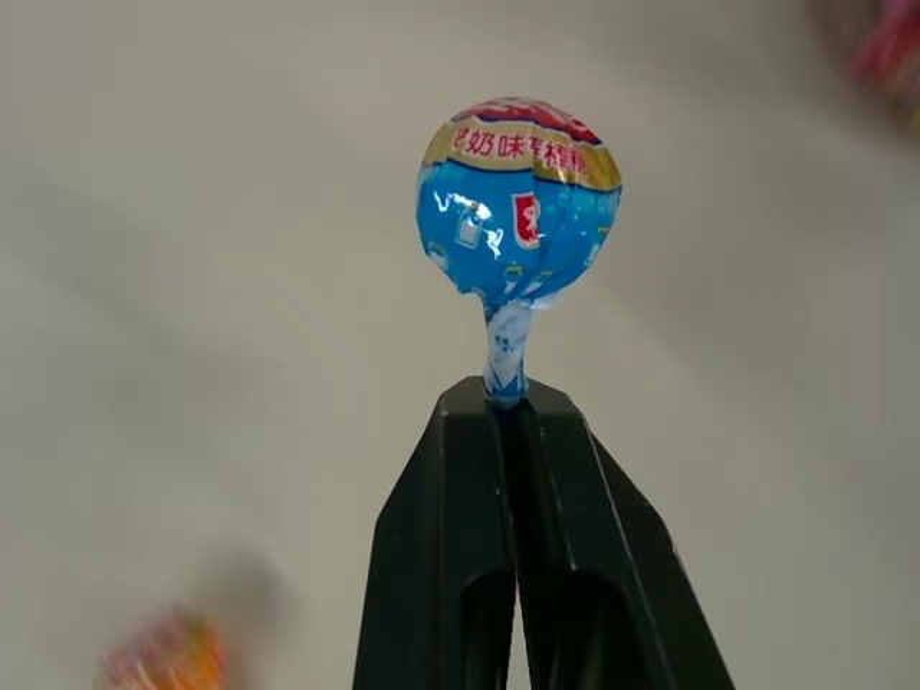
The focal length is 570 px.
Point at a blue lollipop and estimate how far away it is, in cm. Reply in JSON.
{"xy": [519, 200], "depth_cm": 8.0}
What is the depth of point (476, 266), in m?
0.082
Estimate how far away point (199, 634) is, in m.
0.164
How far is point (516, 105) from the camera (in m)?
0.088
